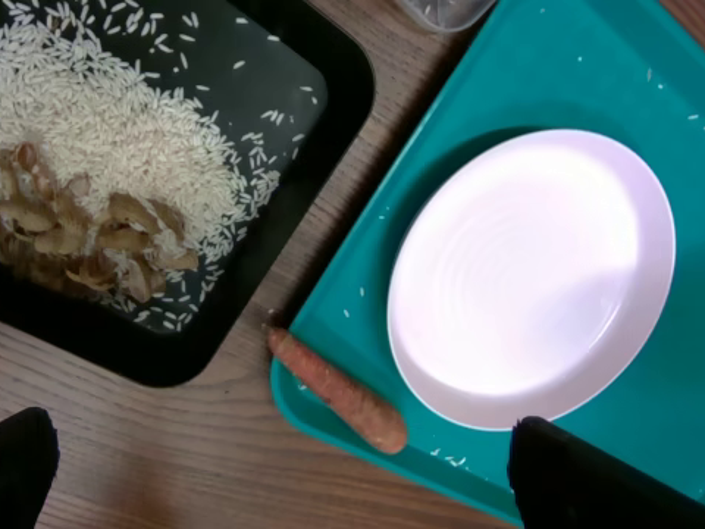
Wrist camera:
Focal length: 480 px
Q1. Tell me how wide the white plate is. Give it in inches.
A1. 7.4 inches

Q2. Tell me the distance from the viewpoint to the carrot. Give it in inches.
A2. 10.8 inches

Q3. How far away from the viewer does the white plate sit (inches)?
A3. 11.4 inches

